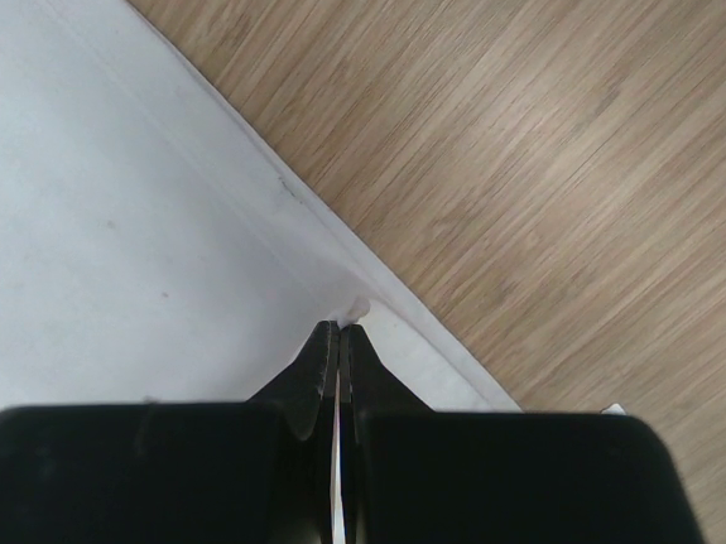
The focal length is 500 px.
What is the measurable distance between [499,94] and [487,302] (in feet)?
0.232

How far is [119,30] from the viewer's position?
0.505 ft

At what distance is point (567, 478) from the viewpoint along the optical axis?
0.032 metres

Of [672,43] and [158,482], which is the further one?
[672,43]

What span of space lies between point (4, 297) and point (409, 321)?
156mm

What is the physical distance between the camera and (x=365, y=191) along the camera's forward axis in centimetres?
16.8

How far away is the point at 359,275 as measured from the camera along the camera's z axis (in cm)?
17.7

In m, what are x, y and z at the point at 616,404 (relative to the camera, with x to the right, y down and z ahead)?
(0.098, 0.051, 0.191)

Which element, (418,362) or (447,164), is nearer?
(447,164)

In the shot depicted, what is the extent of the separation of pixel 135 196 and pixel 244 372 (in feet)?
0.252

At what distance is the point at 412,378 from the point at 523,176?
84 millimetres

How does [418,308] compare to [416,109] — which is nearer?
[416,109]

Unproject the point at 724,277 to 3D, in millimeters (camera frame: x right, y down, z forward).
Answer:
(126, 2, 174)

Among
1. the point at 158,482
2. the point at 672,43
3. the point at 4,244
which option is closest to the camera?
the point at 158,482

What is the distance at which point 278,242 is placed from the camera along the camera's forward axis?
0.571 ft

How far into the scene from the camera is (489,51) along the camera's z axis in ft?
0.502

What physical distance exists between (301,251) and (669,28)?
0.438ft

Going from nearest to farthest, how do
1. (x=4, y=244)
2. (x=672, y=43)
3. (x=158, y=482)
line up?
(x=158, y=482)
(x=672, y=43)
(x=4, y=244)

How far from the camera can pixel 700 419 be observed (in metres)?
0.192

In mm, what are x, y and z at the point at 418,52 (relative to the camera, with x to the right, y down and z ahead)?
(17, -68, 154)

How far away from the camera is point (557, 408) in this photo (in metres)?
0.193

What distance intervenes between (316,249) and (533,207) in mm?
75

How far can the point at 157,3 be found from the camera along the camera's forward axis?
151mm
